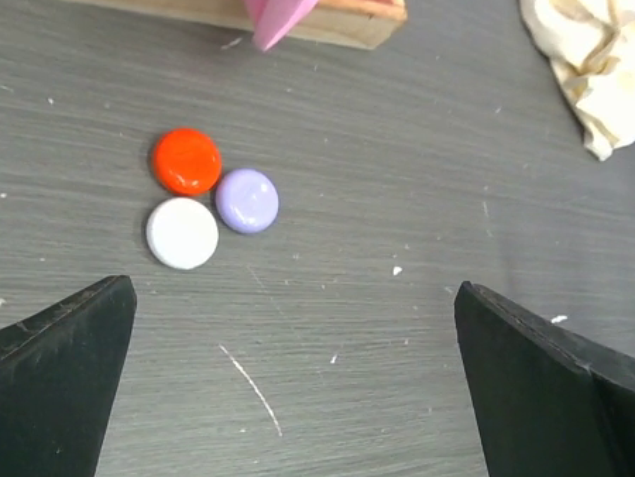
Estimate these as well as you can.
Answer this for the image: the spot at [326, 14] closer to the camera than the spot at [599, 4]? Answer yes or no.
yes
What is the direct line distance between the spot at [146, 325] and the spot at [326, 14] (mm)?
295
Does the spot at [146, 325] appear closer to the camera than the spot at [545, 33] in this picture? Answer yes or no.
yes
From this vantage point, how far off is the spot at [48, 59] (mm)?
364
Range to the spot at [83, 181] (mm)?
359
